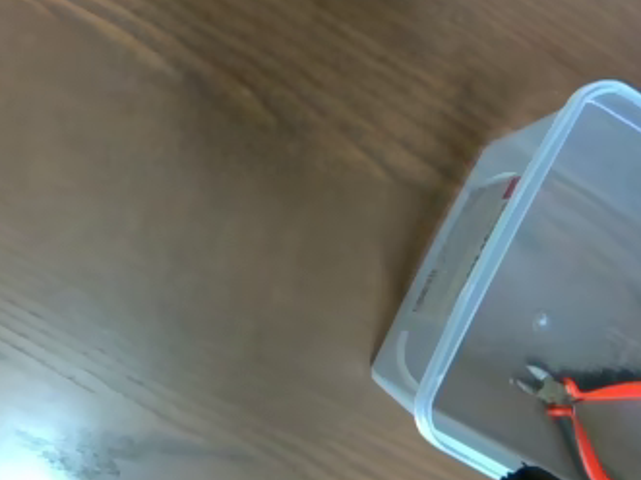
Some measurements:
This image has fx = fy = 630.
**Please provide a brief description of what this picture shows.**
The picture shows a brown wood-grain surface viewed from above, with a translucent plastic container at the right holding a hand tool with bright orange-red handles.

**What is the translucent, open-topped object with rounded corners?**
A plastic container

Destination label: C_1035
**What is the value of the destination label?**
C_1035

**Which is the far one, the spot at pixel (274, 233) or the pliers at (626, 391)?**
I'd go with the pliers at (626, 391).

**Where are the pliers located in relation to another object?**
The pliers are inside the plastic container.

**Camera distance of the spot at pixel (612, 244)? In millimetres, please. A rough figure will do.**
Its depth is about 417 millimetres.

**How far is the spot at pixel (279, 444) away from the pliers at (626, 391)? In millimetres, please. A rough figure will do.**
approx 222 millimetres

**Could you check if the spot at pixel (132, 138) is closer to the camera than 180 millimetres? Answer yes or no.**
no

